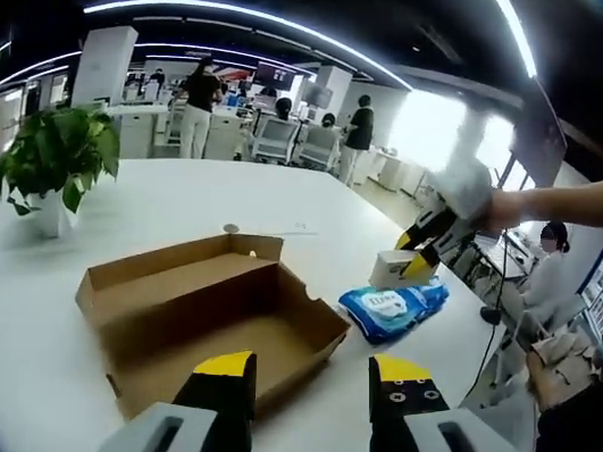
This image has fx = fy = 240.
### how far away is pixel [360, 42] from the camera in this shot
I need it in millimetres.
3408

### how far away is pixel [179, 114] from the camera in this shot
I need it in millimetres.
2334

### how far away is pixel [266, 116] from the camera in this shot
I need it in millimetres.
2504

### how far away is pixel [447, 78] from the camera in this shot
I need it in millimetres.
3000

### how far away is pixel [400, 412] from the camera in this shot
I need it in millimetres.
55

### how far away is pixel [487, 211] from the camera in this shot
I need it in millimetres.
256

